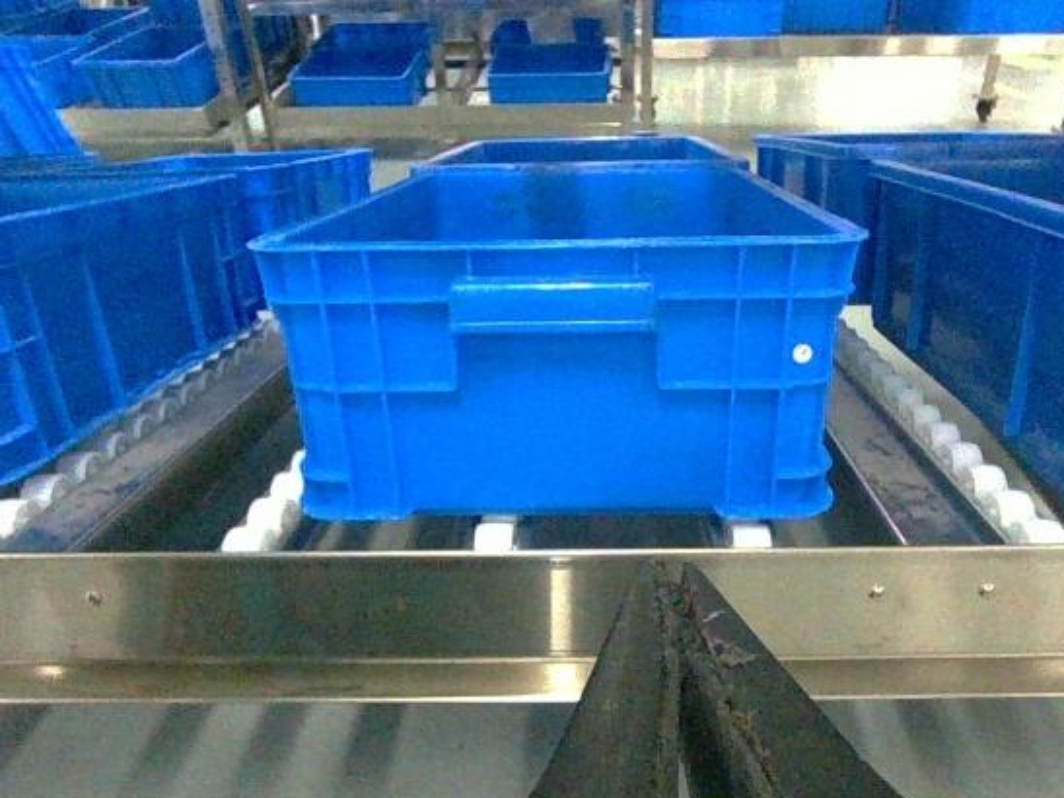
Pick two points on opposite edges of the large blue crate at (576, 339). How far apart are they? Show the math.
Physical size ≈ 28.5 cm
Endpoints: (287, 341), (833, 339)
Size in the image = √((833 - 287)² + (341 - 339)²) = 546 px
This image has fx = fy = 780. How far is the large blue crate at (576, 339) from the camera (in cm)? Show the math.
Distance from the camera = focal length · physical size / size in the image = 780 · 28.5 / 546 = 40.7 cm
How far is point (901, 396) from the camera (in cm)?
60.1
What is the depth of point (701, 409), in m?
0.414
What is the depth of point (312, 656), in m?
0.395
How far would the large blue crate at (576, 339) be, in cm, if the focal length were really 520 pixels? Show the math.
Distance from the camera = focal length · physical size / size in the image = 520 · 28.5 / 546 = 27.1 cm
